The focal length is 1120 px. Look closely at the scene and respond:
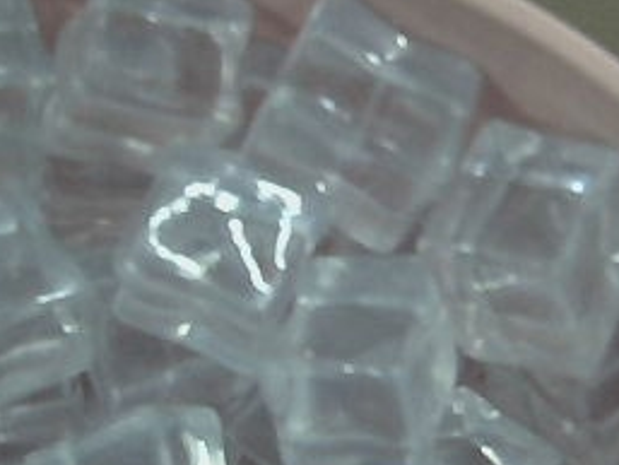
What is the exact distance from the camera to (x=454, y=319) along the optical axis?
177 millimetres

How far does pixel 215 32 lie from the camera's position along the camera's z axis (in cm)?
18.5

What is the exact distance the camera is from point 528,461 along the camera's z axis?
0.556ft

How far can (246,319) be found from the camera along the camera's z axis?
0.567 feet

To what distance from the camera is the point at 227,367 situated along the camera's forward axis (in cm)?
17.2

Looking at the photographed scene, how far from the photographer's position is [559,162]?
0.593 feet

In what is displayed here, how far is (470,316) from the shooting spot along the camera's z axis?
0.580 feet

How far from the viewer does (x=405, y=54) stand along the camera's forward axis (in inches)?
7.22
